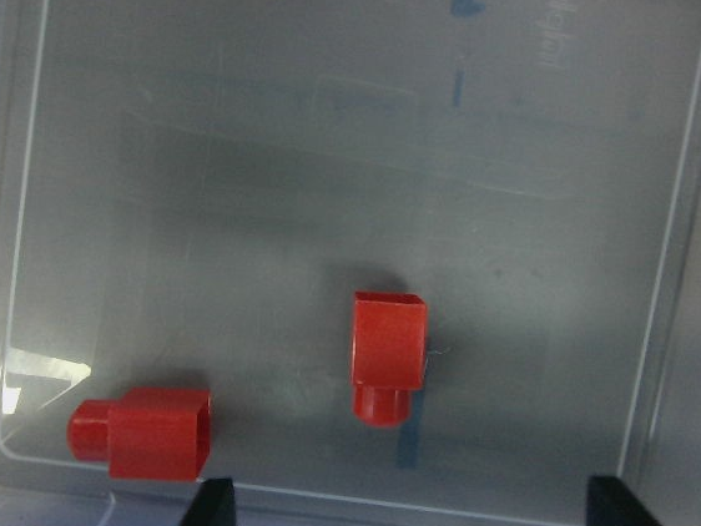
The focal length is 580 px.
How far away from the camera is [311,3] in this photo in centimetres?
26.6

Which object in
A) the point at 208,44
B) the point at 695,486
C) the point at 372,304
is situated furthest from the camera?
the point at 695,486

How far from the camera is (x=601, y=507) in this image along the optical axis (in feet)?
0.435

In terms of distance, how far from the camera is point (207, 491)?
137 millimetres

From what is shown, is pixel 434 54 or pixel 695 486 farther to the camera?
pixel 695 486

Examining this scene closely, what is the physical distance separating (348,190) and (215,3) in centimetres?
10.3

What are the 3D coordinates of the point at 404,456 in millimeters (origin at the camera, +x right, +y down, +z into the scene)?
(27, 97, 285)

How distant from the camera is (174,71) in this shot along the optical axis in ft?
0.875

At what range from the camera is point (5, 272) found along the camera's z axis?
0.271m

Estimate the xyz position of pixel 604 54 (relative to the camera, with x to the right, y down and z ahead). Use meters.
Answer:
(0.121, -0.100, 0.273)

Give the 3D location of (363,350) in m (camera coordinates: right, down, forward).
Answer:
(0.006, 0.037, 0.244)

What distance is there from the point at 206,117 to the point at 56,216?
82 millimetres

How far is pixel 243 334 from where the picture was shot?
27.7 cm

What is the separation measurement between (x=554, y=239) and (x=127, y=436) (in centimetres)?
21.4

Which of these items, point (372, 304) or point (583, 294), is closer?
point (372, 304)

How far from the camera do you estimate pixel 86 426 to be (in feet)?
0.812

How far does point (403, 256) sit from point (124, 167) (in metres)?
0.136

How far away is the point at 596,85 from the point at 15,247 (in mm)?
283

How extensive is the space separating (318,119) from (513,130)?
9.3 cm

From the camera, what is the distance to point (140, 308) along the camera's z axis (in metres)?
0.275

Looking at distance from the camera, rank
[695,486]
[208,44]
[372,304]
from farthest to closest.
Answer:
[695,486]
[208,44]
[372,304]

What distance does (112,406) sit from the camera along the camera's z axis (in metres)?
0.246
